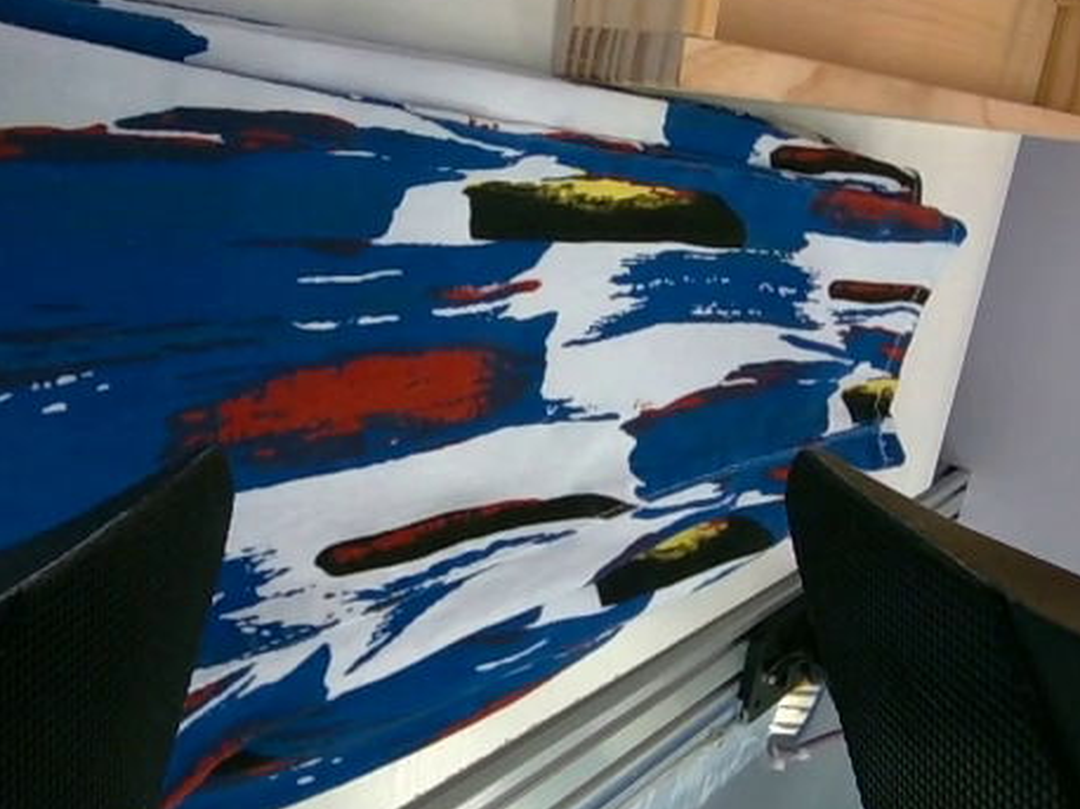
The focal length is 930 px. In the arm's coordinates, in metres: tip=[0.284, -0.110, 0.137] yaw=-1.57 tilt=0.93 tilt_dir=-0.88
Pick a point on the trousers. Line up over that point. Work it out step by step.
Trousers: at (244, 298)
Spot straight below the gripper: (172, 314)
Offset right in the image ≈ 0.019 m
Offset up in the image ≈ 0.000 m
Image right, in the arm's axes = (cos(yaw), sin(yaw)) = (cos(-1.57), sin(-1.57)) = (0.001, -1.000)
Image up, in the arm's axes = (-sin(yaw), cos(yaw)) = (1.000, 0.001)
Move = offset right · image right + offset up · image up = 0.019 · (0.001, -1.000) + 0.000 · (1.000, 0.001) = (0.000, -0.019) m
Goal = tip + move = (0.284, -0.110) + (0.000, -0.019) = (0.284, -0.129) m
Distance to move = √(0.000² + (-0.019)²) = 0.019 m
Lined up to begin with (within 0.02 m)? 0.019 < 0.02, so yes
